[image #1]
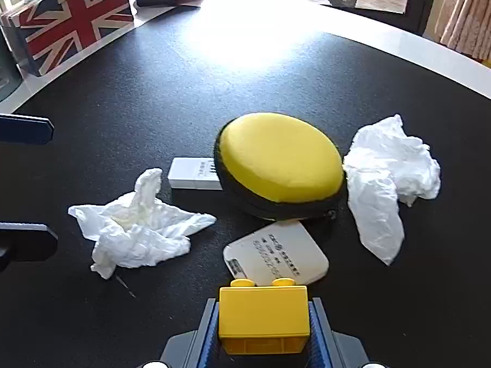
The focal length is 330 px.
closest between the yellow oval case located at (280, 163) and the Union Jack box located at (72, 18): the yellow oval case
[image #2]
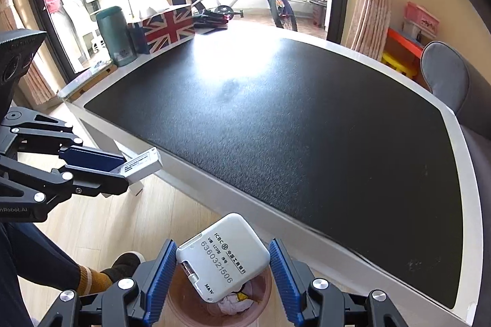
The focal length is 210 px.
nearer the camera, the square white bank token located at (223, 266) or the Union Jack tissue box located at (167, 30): the square white bank token
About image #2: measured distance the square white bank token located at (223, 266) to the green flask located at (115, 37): 50.3 cm
